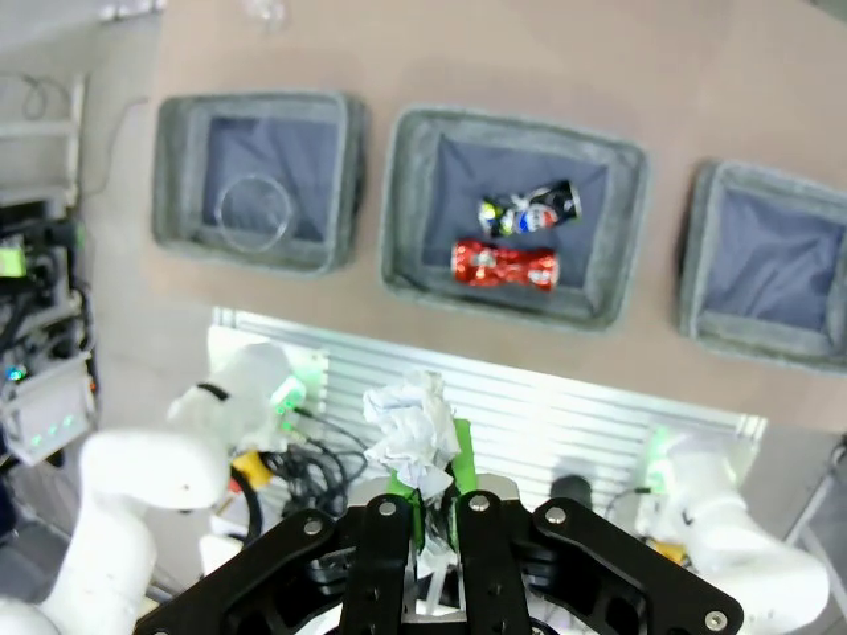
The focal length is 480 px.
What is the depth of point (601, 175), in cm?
53.1
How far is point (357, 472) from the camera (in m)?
0.899
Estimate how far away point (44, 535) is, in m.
2.859
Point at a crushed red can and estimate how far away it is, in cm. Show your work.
Position in the image: (481, 265)
Endpoints: (451, 260), (559, 270)
Size in the image = sqrt((559 - 451)^2 + (270 - 260)^2) = 108 px
Actual size: about 12.5 cm
Depth = focal length * actual size / size in the image = 480 * 12.5 / 108 = 55.6 cm
